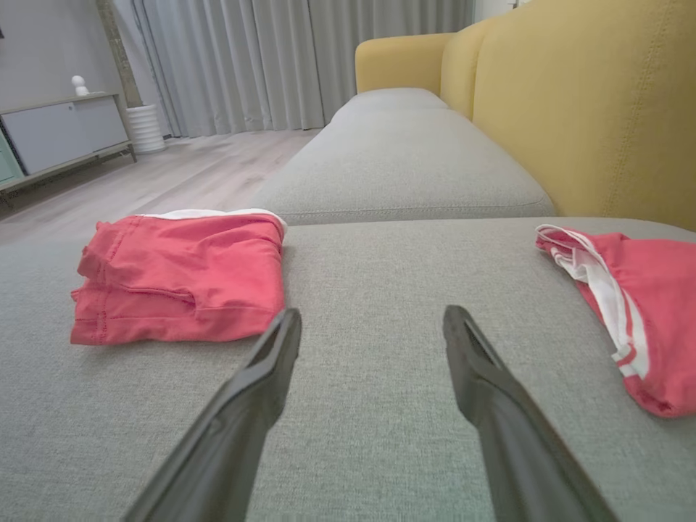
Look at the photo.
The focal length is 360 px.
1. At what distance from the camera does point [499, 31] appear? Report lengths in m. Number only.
1.127
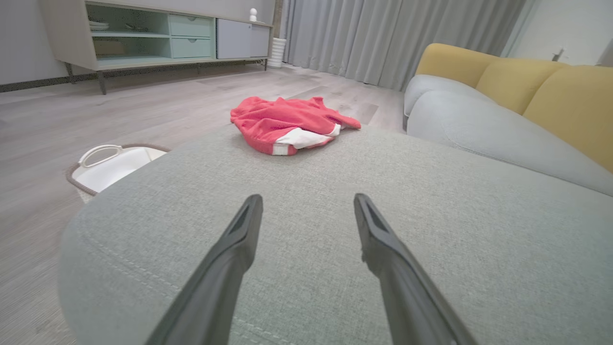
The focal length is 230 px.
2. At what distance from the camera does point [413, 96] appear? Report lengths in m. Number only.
1.816
